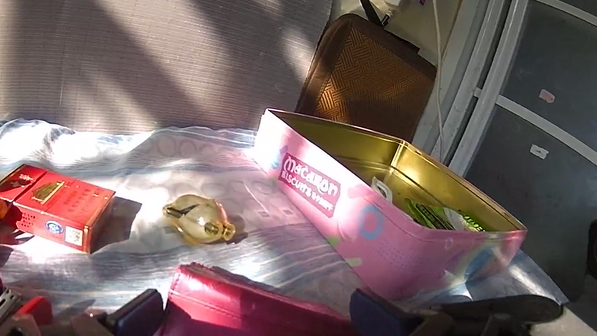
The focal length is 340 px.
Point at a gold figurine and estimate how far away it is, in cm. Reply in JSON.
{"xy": [201, 218], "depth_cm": 24.4}
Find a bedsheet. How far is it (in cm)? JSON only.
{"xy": [150, 168], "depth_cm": 33.8}
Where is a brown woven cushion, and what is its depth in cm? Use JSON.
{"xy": [366, 79], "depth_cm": 53.6}
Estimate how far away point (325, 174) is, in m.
0.329
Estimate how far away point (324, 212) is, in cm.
33.1
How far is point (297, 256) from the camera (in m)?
0.278
